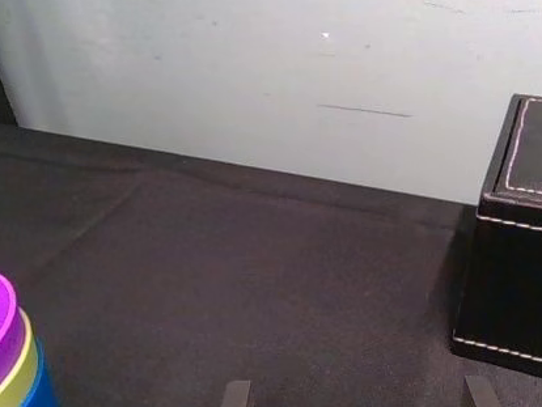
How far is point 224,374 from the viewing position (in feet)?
0.838

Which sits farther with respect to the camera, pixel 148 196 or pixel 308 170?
pixel 308 170

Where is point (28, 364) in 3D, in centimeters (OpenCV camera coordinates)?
(-7.0, 4.7, 15.3)

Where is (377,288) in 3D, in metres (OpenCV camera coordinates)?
(0.064, 0.051, 0.300)

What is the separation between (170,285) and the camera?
1.045 feet

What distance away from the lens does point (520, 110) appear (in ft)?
0.895

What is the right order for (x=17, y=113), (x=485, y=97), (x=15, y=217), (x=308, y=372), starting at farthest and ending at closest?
(x=17, y=113)
(x=485, y=97)
(x=15, y=217)
(x=308, y=372)

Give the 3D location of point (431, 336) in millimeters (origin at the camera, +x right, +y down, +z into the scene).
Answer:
(85, 71, 264)

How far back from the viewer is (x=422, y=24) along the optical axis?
1.848ft

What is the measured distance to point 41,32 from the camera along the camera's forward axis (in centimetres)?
83.7

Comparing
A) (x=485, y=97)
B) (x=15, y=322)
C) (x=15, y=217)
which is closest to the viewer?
(x=15, y=322)

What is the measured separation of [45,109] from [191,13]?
368mm

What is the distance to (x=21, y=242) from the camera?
371 millimetres

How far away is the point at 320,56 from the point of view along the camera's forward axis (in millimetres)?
640

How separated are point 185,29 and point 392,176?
0.336 meters

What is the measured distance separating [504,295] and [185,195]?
259 mm

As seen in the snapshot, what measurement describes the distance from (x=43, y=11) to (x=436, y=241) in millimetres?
721

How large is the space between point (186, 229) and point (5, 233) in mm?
128

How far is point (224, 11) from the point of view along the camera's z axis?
26.47 inches

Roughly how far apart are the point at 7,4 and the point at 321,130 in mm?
528

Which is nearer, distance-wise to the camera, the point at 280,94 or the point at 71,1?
the point at 280,94

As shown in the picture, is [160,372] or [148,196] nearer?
[160,372]

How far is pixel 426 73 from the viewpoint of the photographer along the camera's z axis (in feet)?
1.926
